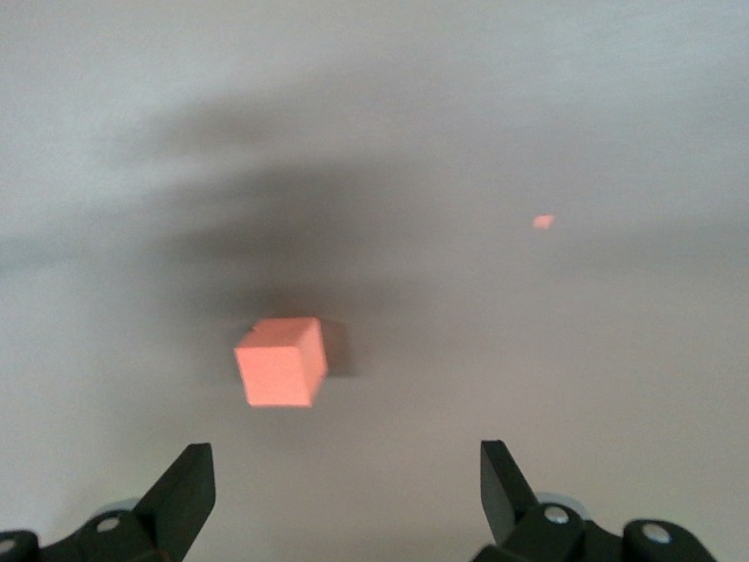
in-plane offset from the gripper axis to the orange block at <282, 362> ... 0.07 meters left, then 0.03 meters down.
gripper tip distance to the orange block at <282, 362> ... 0.23 meters.
